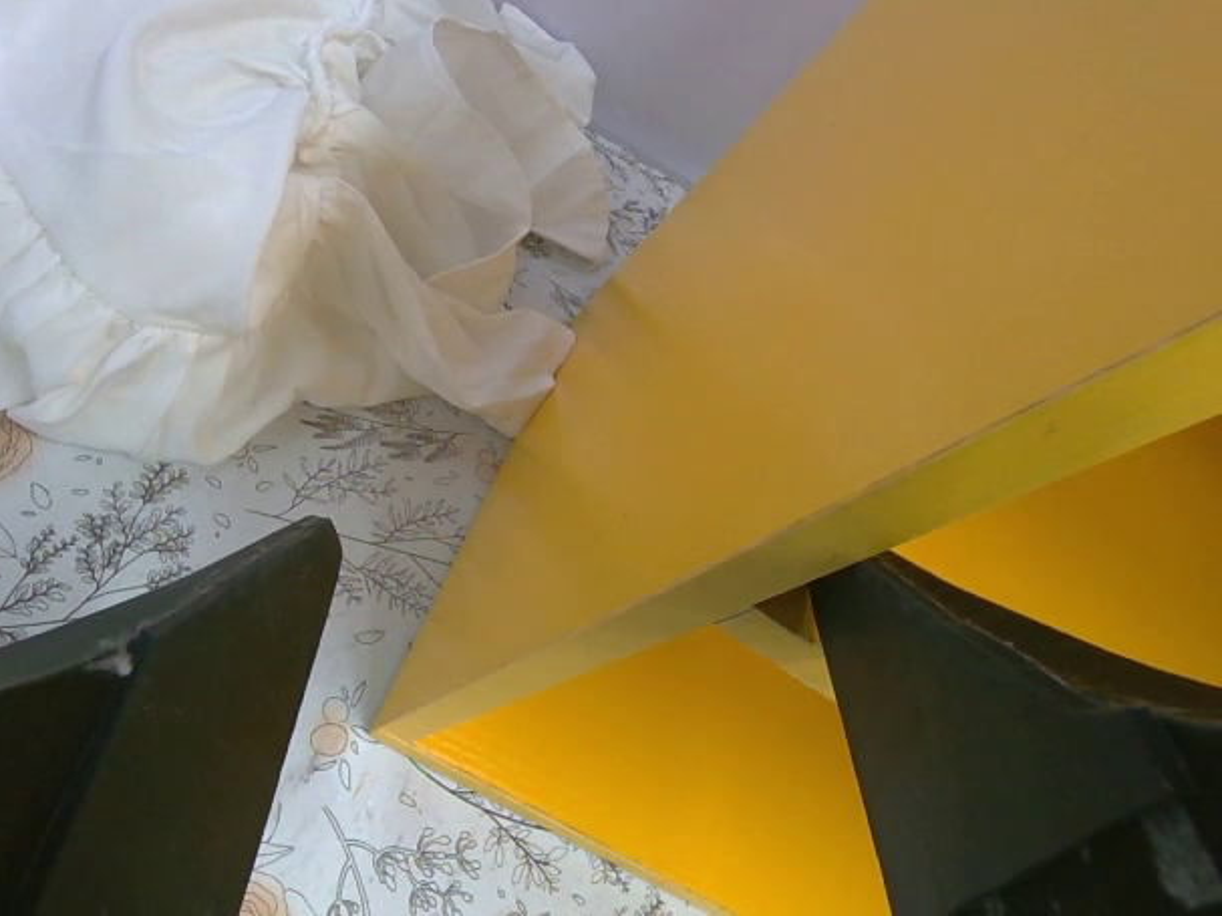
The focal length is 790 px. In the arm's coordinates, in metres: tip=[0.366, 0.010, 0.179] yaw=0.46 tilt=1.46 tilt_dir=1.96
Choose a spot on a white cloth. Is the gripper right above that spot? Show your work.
White cloth: at (244, 180)
Where the gripper would land: (318, 718)
Error right in the image ≈ -0.074 m
Error up in the image ≈ 0.130 m
Image right, in the arm's axes = (cos(yaw), sin(yaw)) = (cos(0.46), sin(0.46)) = (0.896, 0.444)
Image up, in the arm's axes = (-sin(yaw), cos(yaw)) = (-0.444, 0.896)
Move = error right × image right + error up × image up = -0.074 × (0.896, 0.444) + 0.130 × (-0.444, 0.896) = (-0.124, 0.084) m
Goal = tip + move = (0.366, 0.010) + (-0.124, 0.084) = (0.242, 0.094) m
Length of the move = √((-0.124)² + 0.084²) = 0.150 m
Lined up (within 0.02 m)? 0.150 ≥ 0.02, so no
